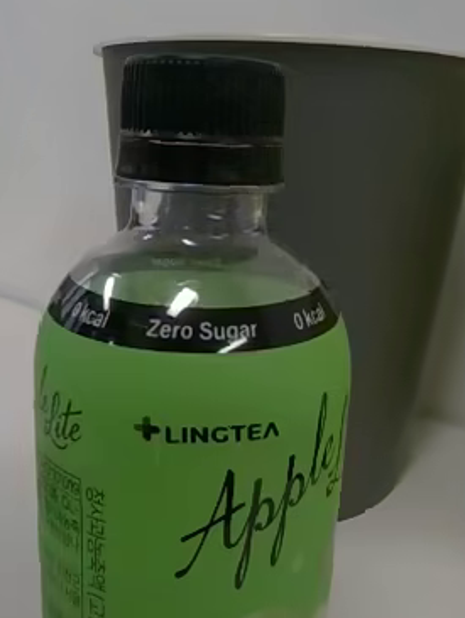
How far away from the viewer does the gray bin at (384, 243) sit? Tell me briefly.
28.8 centimetres or so.

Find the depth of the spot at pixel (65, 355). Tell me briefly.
11.4 centimetres.

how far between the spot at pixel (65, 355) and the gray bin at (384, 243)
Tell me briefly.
Around 20.1 centimetres.

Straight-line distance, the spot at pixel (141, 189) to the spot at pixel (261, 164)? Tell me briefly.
About 2.2 centimetres, straight-line.

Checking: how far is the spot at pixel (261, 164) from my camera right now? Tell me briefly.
Depth: 11.5 centimetres.

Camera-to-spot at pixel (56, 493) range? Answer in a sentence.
The depth is 12.1 centimetres.

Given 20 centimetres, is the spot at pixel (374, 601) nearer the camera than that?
No

